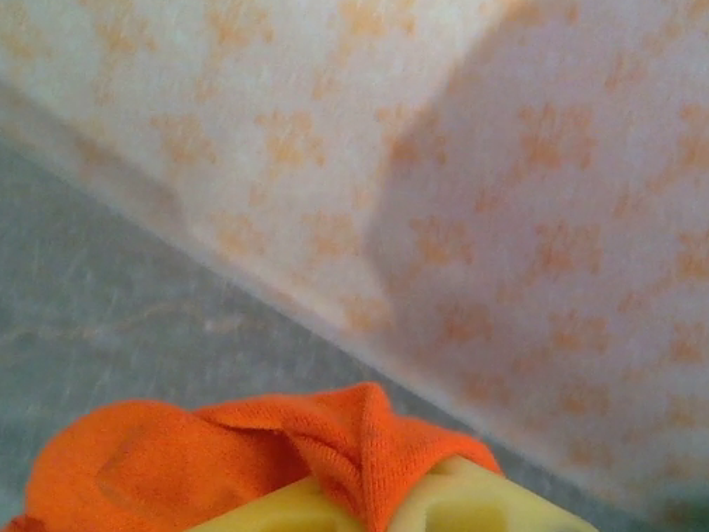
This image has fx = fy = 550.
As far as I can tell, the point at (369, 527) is 66 millimetres from the camera.
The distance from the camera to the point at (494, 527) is 69 millimetres.
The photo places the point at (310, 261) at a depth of 498 millimetres.
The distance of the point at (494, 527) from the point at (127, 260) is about 465 millimetres.
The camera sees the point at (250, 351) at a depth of 490 millimetres.
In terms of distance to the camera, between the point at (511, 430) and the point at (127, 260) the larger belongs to the point at (511, 430).
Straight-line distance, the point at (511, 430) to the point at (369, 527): 551 millimetres.
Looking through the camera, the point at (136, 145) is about 467 millimetres away.
